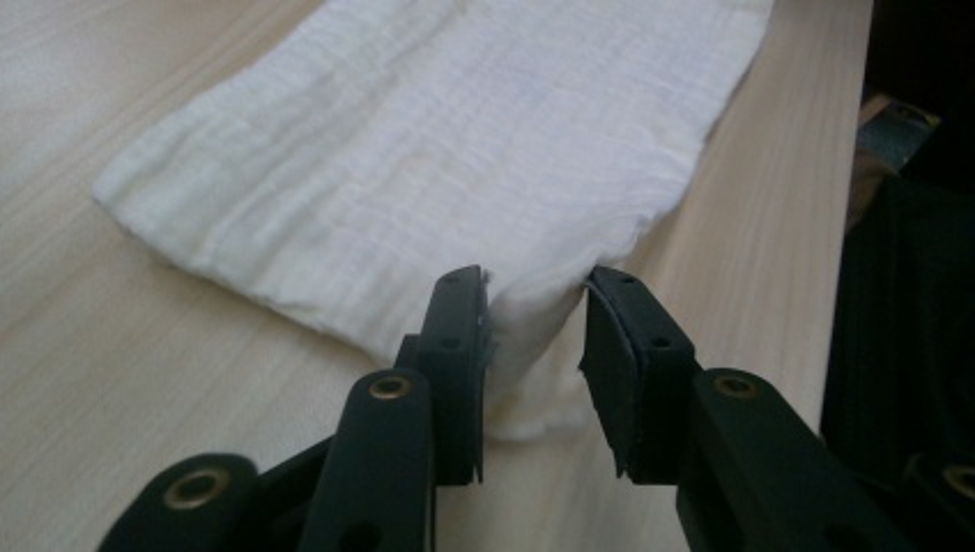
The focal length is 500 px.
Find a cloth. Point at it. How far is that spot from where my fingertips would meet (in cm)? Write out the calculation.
Where the fingertips would meet: pixel (530, 309), depth ≈ 11.4 cm
Cloth: pixel (449, 134), depth ≈ 17.3 cm
Ahead = object depth − fingertip depth = 17.3 − 11.4 = 5.9 cm
Right of the fingertips ≈ -2.3 cm
Down from the fingertips ≈ -5.7 cm
Straight-line distance = √(ahead² + right² + down²) = √(5.9² + (-2.3)² + (-5.7)²) = 8.5 cm
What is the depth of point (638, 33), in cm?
22.3
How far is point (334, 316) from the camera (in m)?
0.134
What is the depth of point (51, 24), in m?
0.165
